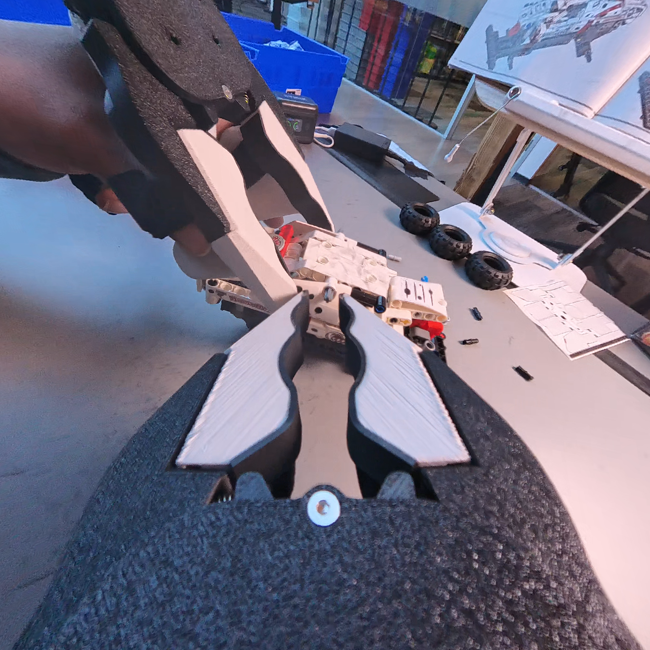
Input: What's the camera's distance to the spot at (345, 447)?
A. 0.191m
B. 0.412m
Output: A
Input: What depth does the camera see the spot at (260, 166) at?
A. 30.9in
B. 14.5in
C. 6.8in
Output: C
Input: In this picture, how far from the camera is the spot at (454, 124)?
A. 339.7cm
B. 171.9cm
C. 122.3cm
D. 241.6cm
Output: A
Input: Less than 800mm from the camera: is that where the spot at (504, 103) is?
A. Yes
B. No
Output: A
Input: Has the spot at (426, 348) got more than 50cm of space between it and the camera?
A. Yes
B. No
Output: B
